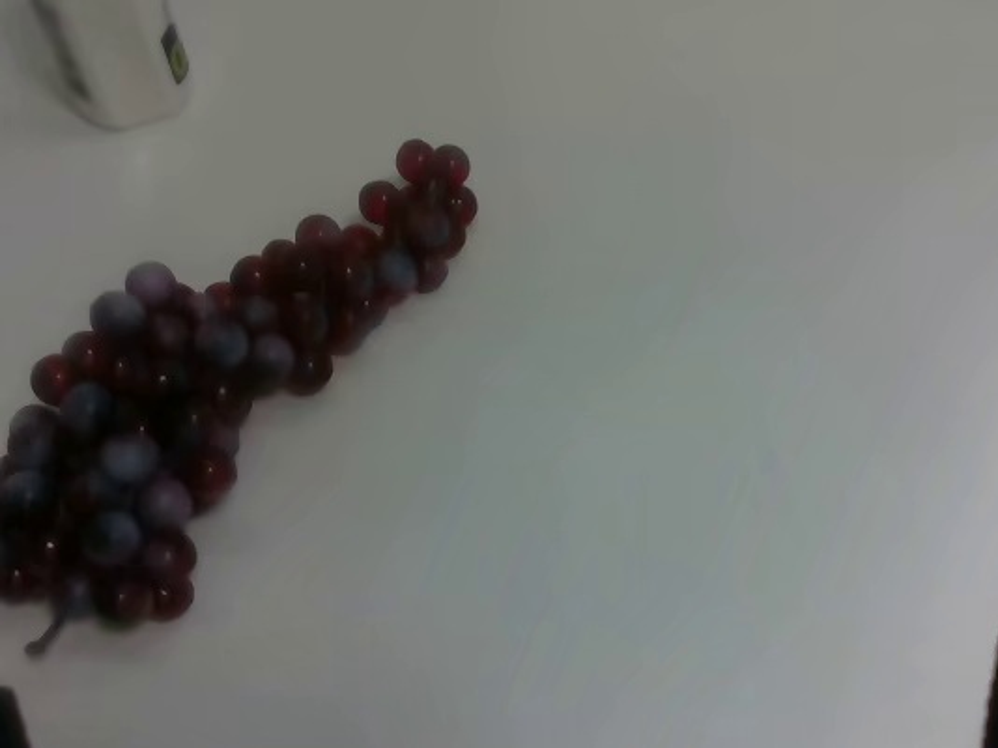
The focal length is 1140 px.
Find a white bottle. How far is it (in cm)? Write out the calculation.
Pixel: (113, 53)
Endpoints: (59, 70), (181, 31)
Apparent span = √((181 − 59)² + (70 − 31)²) = 128 px
True span ≈ 5.6 cm
Depth = focal length × true span / apparent span = 1140 × 5.6 / 128 = 49.9 cm
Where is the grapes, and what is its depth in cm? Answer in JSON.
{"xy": [208, 389], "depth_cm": 40.7}
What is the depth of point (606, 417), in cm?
44.8
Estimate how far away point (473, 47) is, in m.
0.582
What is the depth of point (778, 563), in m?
0.411
